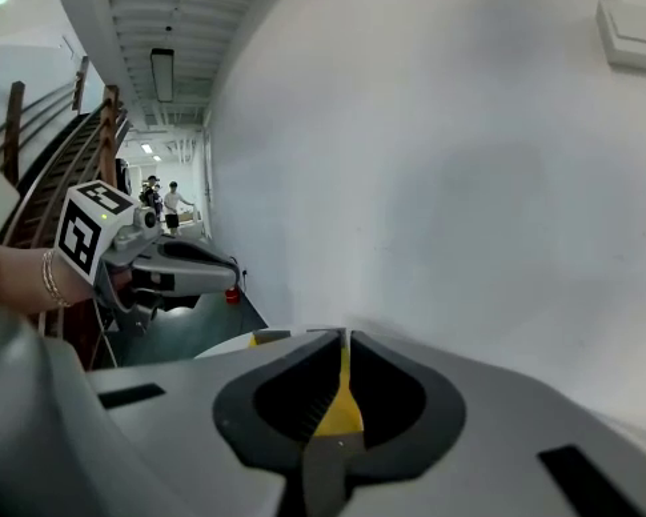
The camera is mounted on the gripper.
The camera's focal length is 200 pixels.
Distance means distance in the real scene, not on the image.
| point column 185, row 272–point column 231, row 191 distance | 163.8 cm. |
| camera proximity point column 468, row 317 vs point column 231, row 191 | Point column 468, row 317. |
| real distance point column 468, row 317 to point column 393, row 307 | 17.9 cm. |
| viewer distance to point column 185, row 272 | 17.7 cm. |
| range point column 291, row 304 to point column 326, row 76 | 94.4 cm. |
| point column 326, row 76 distance from lens | 44.5 cm. |
| point column 291, row 304 vs point column 393, row 307 nearer | Point column 393, row 307. |
